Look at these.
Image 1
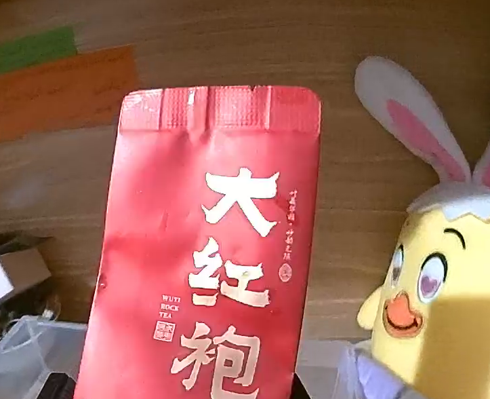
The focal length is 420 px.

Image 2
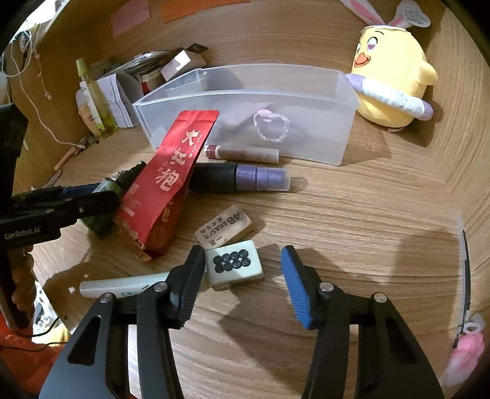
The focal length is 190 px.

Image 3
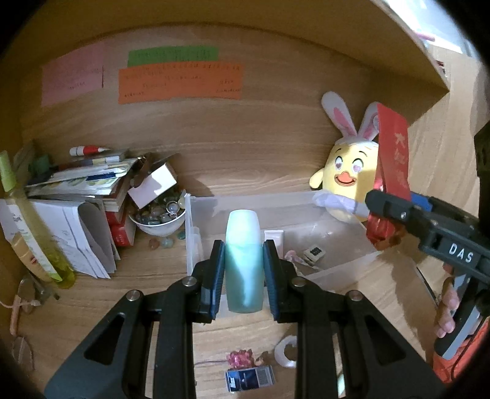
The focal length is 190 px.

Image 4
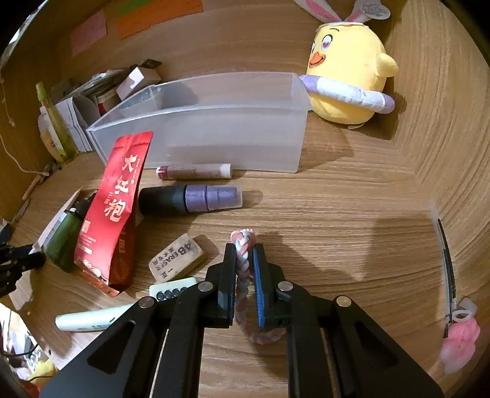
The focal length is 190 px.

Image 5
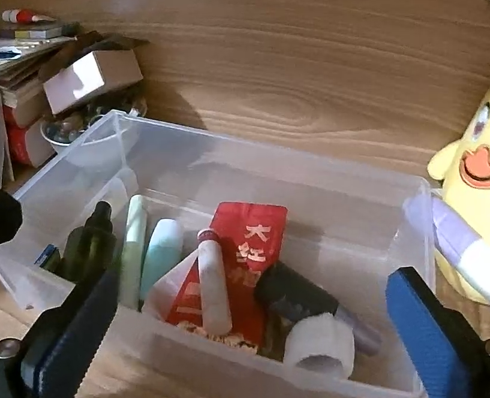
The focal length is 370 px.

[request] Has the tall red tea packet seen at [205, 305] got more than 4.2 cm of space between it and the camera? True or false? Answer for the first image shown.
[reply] true
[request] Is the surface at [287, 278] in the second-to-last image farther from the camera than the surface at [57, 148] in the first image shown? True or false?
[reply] false
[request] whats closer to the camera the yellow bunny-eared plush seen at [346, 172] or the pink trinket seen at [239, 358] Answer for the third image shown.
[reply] pink trinket
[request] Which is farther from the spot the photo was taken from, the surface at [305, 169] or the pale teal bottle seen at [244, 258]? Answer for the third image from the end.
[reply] surface at [305, 169]
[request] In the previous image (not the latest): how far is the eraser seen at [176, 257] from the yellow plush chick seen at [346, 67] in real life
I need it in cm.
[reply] 27.8
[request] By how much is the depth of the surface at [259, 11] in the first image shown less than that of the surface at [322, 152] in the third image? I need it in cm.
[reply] 10.7
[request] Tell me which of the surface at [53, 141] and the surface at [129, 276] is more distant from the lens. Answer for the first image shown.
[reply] surface at [53, 141]
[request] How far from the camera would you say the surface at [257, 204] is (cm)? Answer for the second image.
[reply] 16.2
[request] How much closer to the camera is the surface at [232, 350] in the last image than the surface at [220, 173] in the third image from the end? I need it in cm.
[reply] 21.2
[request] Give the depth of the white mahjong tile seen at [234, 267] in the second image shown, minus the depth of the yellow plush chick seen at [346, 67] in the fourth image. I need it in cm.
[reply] -5.4
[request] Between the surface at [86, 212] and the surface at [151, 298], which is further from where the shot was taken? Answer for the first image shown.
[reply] surface at [86, 212]
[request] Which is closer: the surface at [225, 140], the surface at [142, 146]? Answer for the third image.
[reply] surface at [142, 146]
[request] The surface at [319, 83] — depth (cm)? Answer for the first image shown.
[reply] 31.4
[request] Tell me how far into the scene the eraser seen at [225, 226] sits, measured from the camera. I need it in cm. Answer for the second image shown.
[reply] 13.9
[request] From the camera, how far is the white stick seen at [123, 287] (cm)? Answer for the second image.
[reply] 11.0
